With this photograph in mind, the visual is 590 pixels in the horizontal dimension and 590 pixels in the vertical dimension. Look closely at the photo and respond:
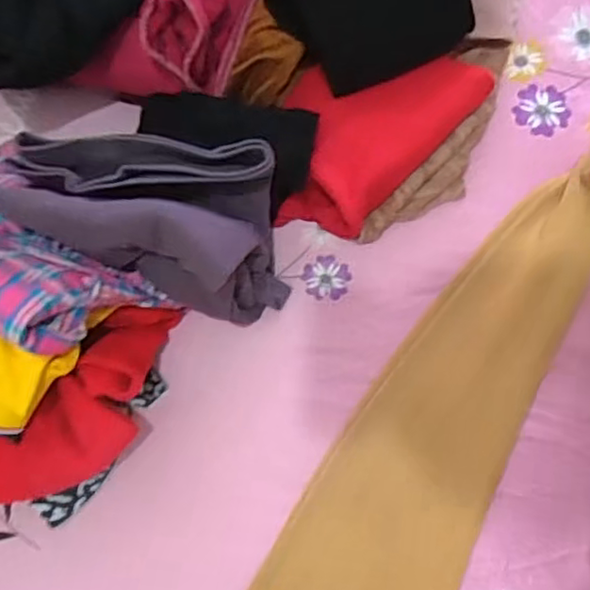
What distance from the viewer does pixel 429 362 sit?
586 mm

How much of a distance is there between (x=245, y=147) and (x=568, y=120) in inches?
13.97

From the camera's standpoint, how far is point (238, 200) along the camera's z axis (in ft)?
1.837

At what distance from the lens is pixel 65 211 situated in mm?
497

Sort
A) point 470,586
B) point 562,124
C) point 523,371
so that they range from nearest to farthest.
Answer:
point 470,586, point 523,371, point 562,124

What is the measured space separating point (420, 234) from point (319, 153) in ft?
0.431

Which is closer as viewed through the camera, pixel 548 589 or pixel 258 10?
pixel 548 589

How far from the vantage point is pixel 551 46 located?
0.673 meters

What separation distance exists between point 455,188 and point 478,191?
3.0 cm

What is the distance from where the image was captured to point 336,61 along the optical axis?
656 millimetres

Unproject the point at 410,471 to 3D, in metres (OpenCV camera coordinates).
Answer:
(0.105, 0.161, 0.565)

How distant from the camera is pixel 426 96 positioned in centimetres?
60.6

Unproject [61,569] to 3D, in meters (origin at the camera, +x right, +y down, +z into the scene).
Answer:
(-0.203, 0.240, 0.545)

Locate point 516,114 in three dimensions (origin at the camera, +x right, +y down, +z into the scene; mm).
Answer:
(231, -187, 659)

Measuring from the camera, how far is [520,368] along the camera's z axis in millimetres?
597

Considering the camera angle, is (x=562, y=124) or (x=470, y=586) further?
(x=562, y=124)

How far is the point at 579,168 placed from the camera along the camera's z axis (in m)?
0.618

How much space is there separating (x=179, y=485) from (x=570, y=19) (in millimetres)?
618

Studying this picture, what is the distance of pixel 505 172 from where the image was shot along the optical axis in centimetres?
64.9

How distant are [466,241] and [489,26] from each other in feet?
0.729

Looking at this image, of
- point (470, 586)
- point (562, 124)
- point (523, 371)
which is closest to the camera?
point (470, 586)

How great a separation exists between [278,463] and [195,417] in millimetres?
87

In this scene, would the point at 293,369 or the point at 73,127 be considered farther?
the point at 73,127
